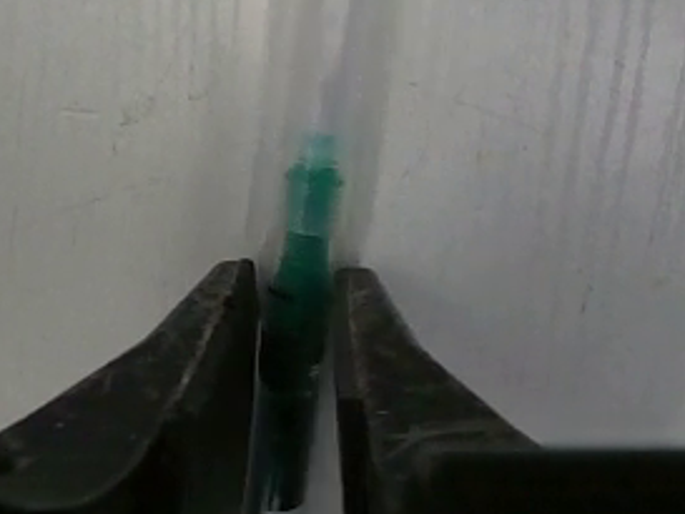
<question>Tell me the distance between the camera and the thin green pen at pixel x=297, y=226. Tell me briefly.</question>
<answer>Close to 5.8 inches.</answer>
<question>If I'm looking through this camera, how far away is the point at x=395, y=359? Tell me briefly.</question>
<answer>Somewhere near 4.1 inches.</answer>
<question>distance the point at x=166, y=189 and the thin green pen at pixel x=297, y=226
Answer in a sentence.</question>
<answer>It comes to 0.8 inches.</answer>
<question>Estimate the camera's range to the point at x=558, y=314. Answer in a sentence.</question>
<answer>It's 6.0 inches away.</answer>
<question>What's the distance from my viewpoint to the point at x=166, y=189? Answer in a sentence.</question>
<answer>I'd estimate 5.9 inches.</answer>
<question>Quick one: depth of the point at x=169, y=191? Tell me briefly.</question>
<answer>Maybe 5.9 inches.</answer>
